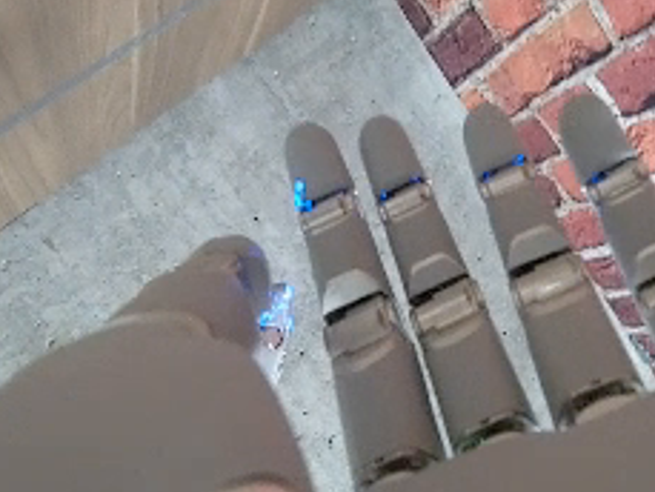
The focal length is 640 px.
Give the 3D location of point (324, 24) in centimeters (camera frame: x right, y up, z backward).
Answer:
(0.4, 26.8, -87.6)

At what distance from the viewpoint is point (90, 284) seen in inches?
29.24

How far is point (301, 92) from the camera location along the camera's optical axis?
85.2 cm

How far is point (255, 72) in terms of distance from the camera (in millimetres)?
839

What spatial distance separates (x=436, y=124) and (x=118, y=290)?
46.1 centimetres

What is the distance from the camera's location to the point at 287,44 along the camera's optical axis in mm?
856

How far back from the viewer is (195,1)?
583mm

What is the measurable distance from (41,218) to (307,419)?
1.168 ft

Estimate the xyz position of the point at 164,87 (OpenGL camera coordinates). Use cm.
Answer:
(-16.4, 15.1, -72.0)

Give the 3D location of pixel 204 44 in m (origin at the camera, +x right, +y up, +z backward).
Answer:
(-0.119, 0.187, -0.696)

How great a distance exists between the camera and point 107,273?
2.462 ft

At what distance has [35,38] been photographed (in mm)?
454

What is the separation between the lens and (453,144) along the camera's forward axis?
0.91m

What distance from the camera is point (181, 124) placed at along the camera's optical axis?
0.80 m

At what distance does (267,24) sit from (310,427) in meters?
0.45
